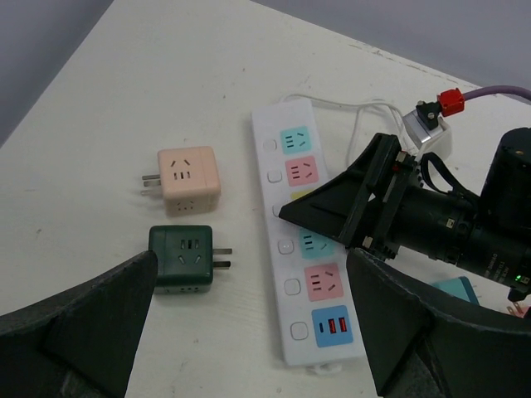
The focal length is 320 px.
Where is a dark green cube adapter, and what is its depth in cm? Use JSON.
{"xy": [183, 249], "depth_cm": 29.0}
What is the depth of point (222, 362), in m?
0.309
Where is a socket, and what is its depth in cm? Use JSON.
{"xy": [323, 279], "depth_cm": 33.4}
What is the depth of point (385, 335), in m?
0.104
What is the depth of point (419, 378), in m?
0.081
